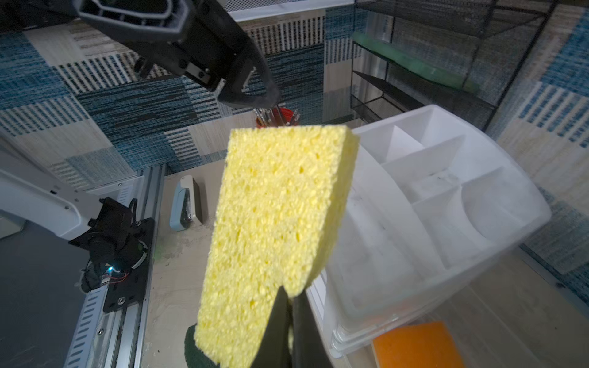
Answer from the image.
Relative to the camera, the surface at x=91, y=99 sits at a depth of 20.8in.
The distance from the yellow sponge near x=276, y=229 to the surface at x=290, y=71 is 25.6in.
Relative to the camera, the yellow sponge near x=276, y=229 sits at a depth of 3.9in.
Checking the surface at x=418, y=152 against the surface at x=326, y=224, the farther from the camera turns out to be the surface at x=418, y=152.
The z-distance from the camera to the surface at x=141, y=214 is 22.2in.
